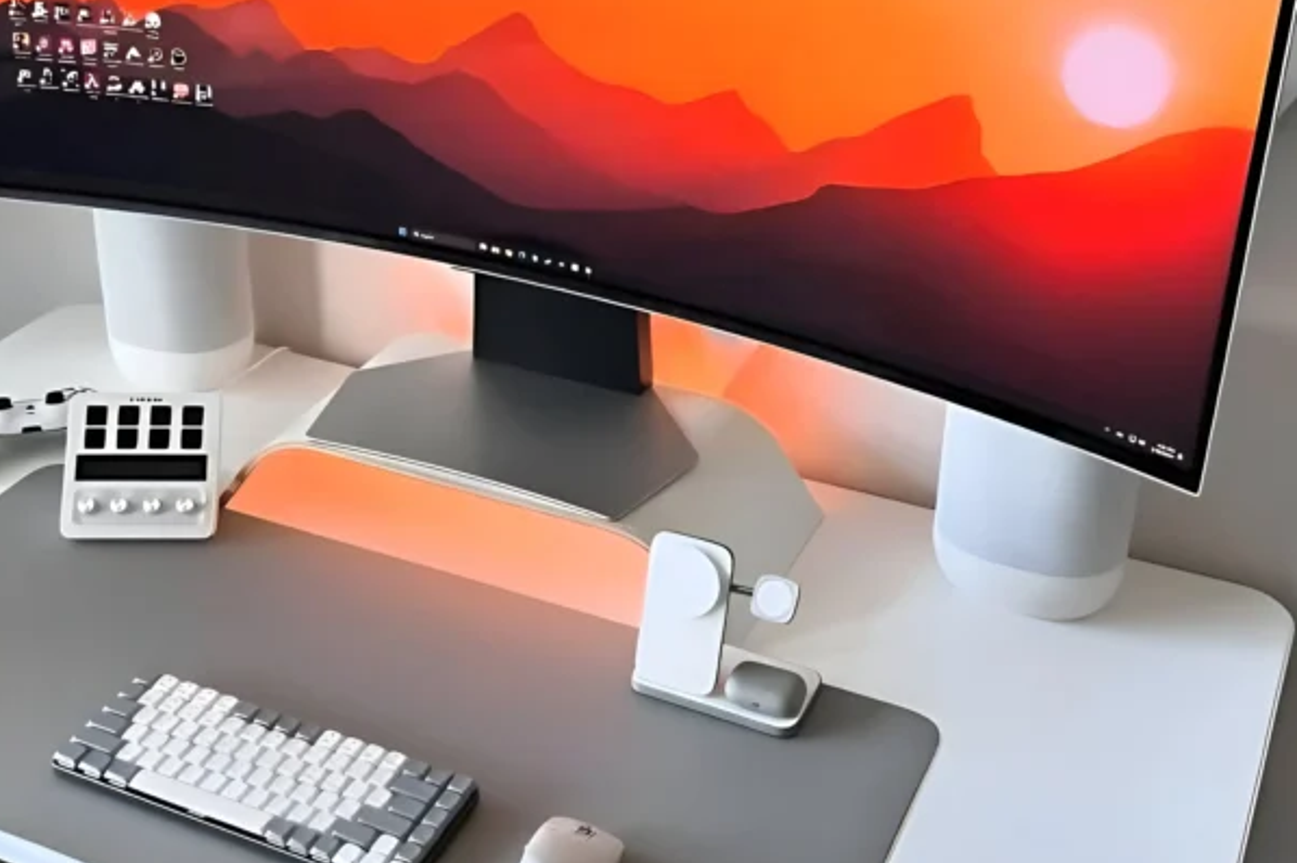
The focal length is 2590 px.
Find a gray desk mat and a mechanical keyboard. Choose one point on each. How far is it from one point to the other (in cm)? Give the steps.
Gray desk mat: pixel (482, 710), depth ≈ 217.7 cm
Mechanical keyboard: pixel (272, 781), depth ≈ 207.4 cm
Gap in the image plane ≈ 17.1 cm
Depth gap = 217.7 − 207.4 = 10.3 cm
Distance = √(gap in the image plane² + depth gap²) = √(17.1² + 10.3²) = 20.0 cm
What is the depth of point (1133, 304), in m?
2.045
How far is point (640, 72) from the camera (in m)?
2.211
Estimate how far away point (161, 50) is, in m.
2.401
